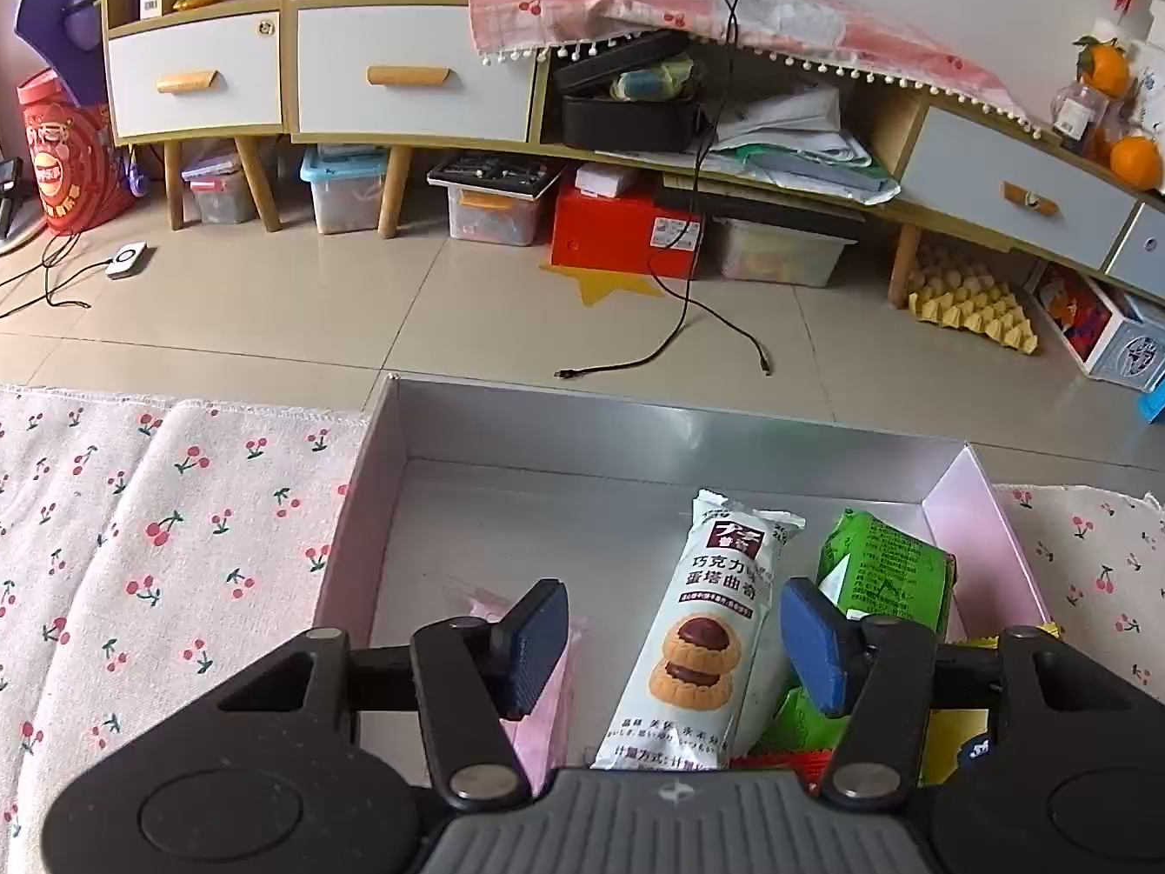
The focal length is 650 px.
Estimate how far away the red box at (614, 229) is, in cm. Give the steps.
True span ≈ 21.6 cm
Edges: (553, 220), (696, 242)
Span in the image = √((696 - 553)² + (242 - 220)²) = 145 px
Depth = focal length · true span / span in the image = 650 · 21.6 / 145 = 96.8 cm
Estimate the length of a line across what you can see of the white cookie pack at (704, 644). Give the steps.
True span ≈ 3.2 cm
Edges: (652, 627), (752, 660)
Span in the image = √((752 - 652)² + (660 - 627)²) = 105 px
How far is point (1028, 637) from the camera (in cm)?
8.8
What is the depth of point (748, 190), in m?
0.890
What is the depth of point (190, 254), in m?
0.827
